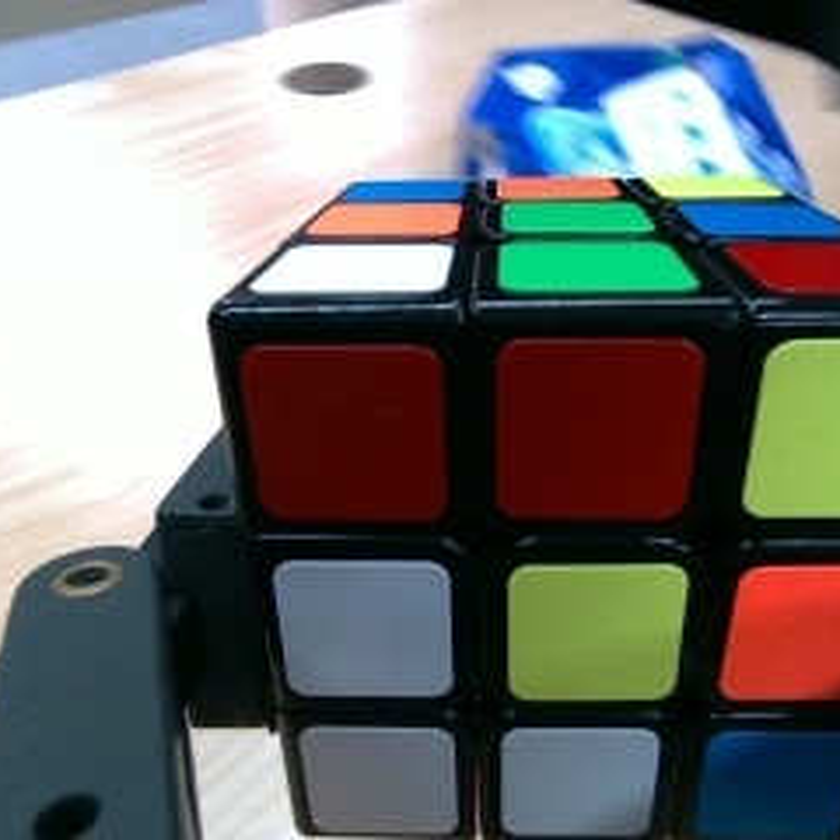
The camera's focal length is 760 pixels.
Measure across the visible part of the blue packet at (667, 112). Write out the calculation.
Actual size ≈ 12.3 cm
Opposite edges: (475, 102), (776, 118)
Size in the image = sqrt((776 - 475)^2 + (118 - 102)^2) = 301 px
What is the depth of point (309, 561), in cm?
6.8
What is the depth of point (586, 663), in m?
0.071
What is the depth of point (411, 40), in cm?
47.4
